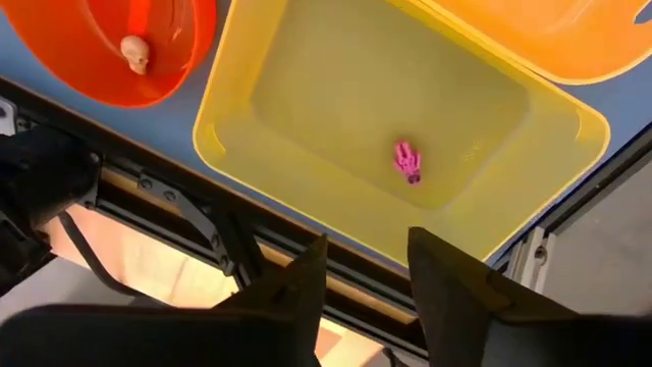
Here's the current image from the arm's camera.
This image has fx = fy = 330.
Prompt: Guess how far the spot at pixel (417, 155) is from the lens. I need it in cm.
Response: Roughly 23.2 centimeters

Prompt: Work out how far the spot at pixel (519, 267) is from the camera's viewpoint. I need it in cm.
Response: Roughly 25.9 centimeters

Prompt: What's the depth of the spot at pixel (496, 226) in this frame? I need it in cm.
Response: Roughly 19.9 centimeters

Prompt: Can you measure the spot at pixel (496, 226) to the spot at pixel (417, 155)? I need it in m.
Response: Roughly 0.069 meters

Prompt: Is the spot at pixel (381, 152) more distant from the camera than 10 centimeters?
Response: Yep

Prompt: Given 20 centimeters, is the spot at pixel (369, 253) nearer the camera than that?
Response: Nope

